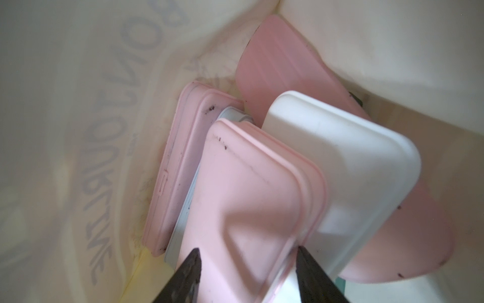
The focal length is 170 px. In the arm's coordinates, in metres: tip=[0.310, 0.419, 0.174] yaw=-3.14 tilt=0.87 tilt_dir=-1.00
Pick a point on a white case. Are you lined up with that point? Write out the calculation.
White case: pixel (353, 170)
Spot straight below the gripper: (246, 252)
Gap right in the picture: about 0.057 m
Gap up in the picture: about 0.042 m
Picture right, in the arm's axes = (cos(yaw), sin(yaw)) = (cos(-3.14), sin(-3.14)) = (-1.000, -0.002)
Picture up, in the arm's axes = (-sin(yaw), cos(yaw)) = (0.002, -1.000)
Move = gap right * picture right + gap up * picture up = 0.057 * (-1.000, -0.002) + 0.042 * (0.002, -1.000) = (-0.057, -0.042) m
Goal = tip + move = (0.310, 0.419) + (-0.057, -0.042) = (0.253, 0.377) m
Distance to move = sqrt((-0.057)^2 + (-0.042)^2) = 0.071 m
Lined up (within 0.02 m)? 0.071 >= 0.02, so no
